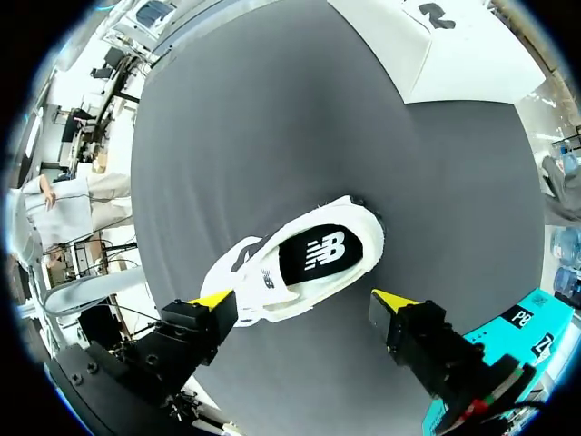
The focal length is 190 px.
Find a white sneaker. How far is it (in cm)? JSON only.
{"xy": [336, 236], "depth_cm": 21.1}
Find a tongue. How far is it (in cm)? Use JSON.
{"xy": [263, 288], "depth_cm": 17.4}
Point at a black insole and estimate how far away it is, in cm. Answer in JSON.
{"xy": [321, 252], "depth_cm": 21.7}
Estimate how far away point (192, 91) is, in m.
0.302
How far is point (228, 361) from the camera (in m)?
0.324
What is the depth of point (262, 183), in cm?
27.1
